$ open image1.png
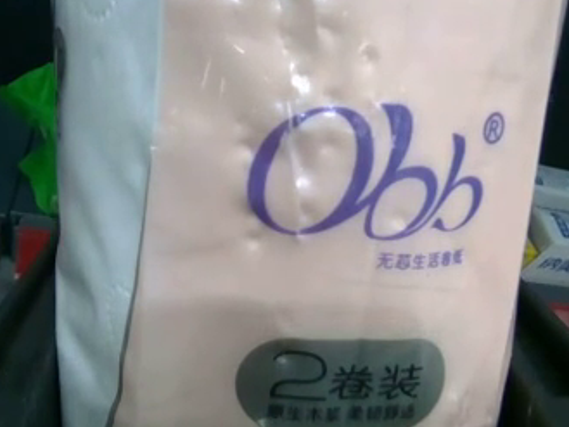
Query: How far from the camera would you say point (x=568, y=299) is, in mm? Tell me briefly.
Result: It's about 486 mm away.
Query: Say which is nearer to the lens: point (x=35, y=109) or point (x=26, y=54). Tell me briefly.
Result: Point (x=35, y=109).
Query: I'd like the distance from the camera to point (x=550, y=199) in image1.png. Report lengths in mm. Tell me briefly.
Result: About 491 mm.
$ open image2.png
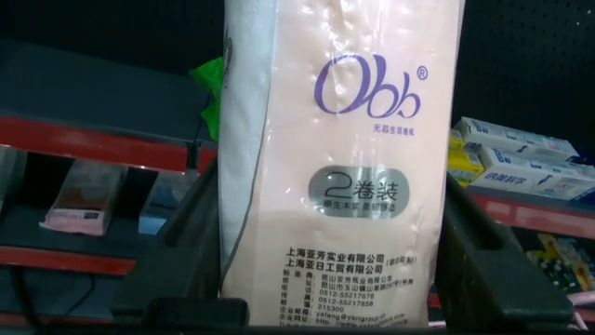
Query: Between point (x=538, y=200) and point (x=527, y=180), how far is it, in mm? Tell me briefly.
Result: Best guess: 54 mm.
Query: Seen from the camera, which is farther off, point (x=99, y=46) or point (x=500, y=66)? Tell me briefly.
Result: point (x=500, y=66)
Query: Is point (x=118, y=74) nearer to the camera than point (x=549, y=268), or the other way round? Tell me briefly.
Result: The closer one is point (x=118, y=74).
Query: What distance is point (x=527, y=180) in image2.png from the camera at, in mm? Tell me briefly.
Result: Depth: 434 mm.
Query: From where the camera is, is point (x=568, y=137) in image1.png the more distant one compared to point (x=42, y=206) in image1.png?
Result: yes
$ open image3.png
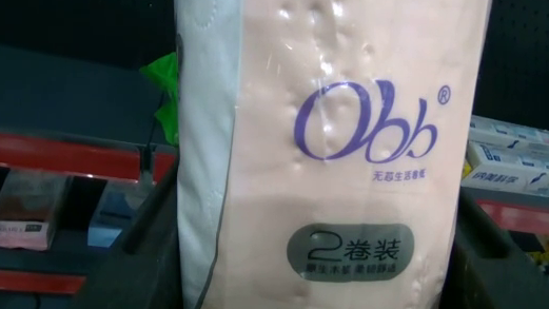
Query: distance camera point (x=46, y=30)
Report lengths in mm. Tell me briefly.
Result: Point (x=46, y=30) sits about 480 mm away.
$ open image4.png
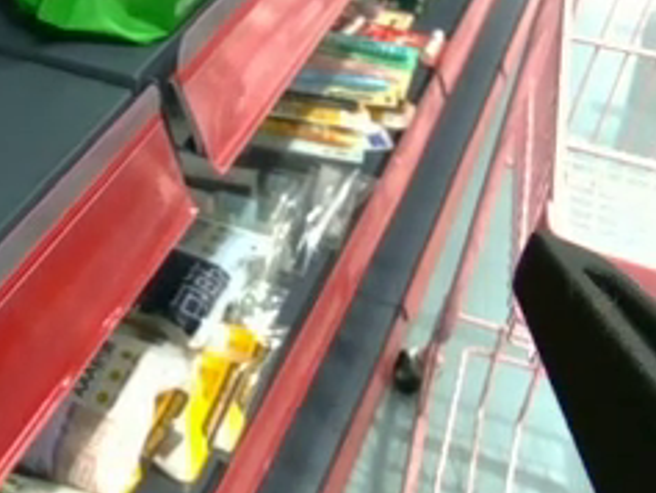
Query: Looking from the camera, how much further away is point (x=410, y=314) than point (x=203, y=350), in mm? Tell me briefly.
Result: Around 767 mm, I think.
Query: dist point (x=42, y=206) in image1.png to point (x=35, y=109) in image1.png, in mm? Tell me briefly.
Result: Just about 95 mm.
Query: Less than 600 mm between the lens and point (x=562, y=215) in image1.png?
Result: yes
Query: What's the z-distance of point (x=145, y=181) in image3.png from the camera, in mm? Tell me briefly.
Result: 393 mm or so.
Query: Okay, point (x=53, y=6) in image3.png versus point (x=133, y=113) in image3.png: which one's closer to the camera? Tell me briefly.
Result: That's point (x=133, y=113) in image3.png.
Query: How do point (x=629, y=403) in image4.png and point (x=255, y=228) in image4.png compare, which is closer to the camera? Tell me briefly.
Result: Point (x=629, y=403) in image4.png is in front.
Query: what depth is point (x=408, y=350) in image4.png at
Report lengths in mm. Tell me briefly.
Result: It's 1458 mm away.
